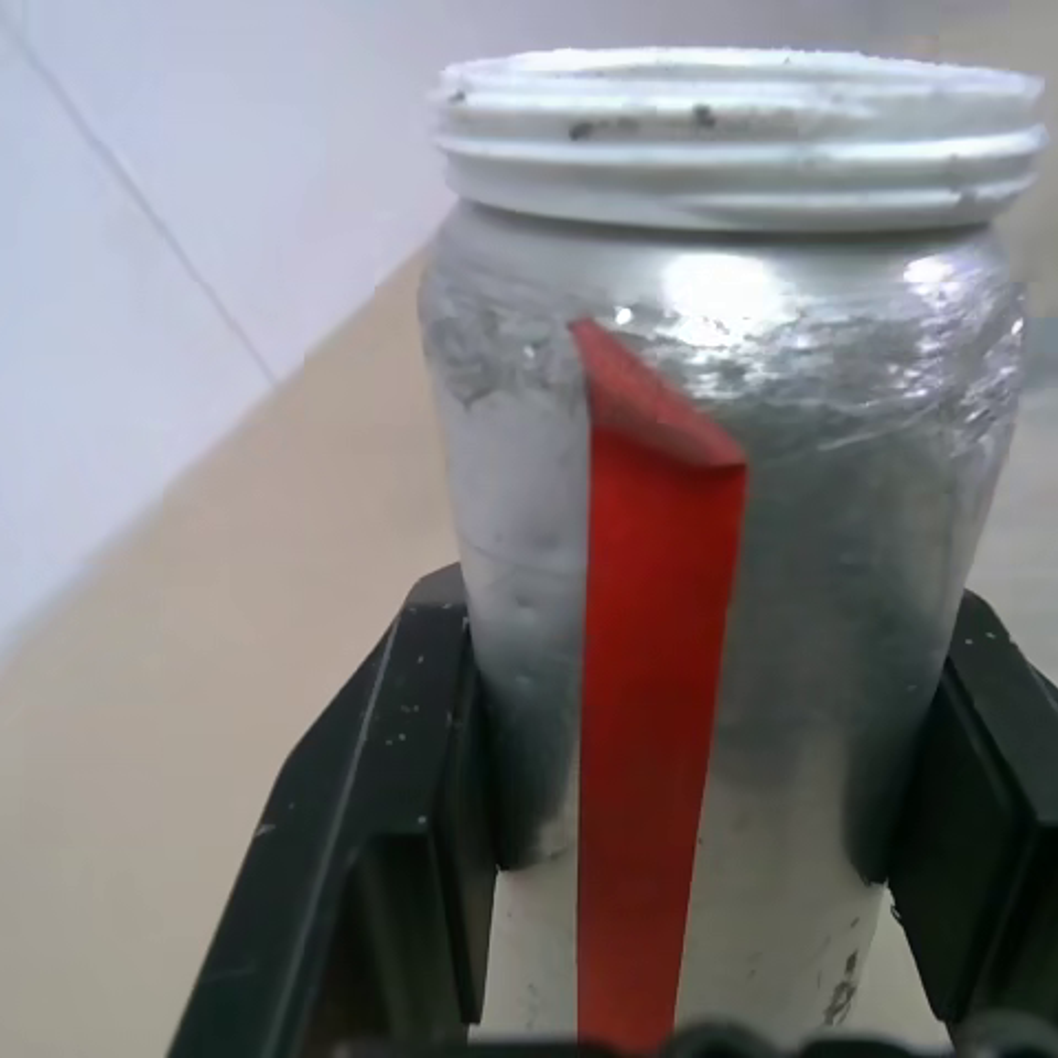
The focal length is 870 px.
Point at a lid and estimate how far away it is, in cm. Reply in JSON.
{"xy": [657, 137], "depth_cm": 5.4}
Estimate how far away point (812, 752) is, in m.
0.064
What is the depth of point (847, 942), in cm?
8.2
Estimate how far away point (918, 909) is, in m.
0.075
